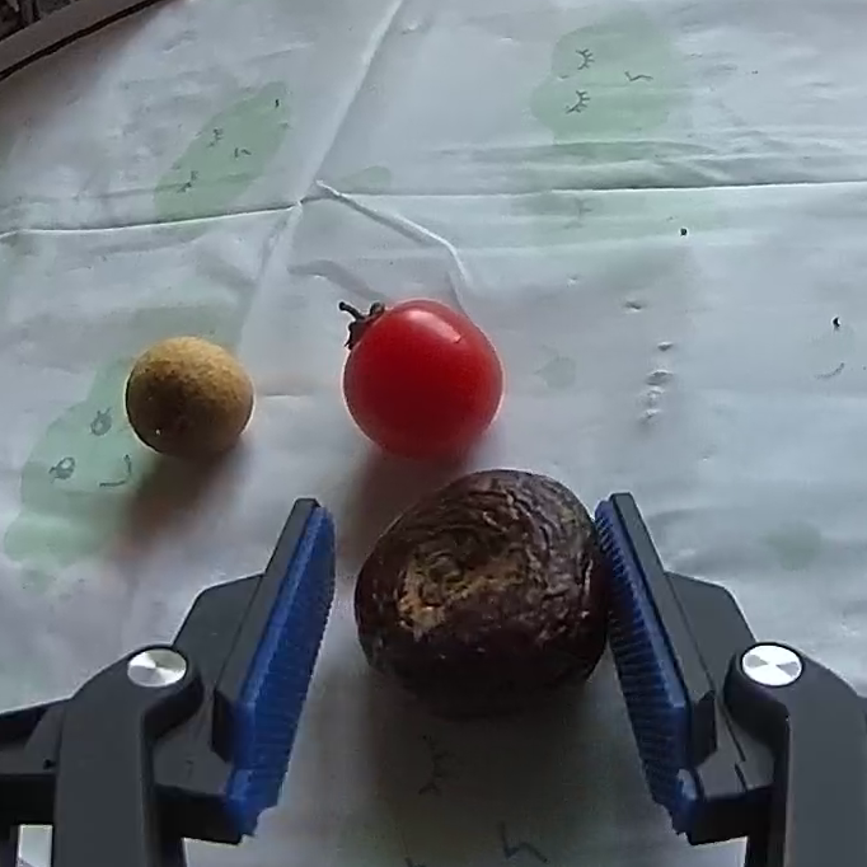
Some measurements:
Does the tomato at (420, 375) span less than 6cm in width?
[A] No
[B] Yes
B
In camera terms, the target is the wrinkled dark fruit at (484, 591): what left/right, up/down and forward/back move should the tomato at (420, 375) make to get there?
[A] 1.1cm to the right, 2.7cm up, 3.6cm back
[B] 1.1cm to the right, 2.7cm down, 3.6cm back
B
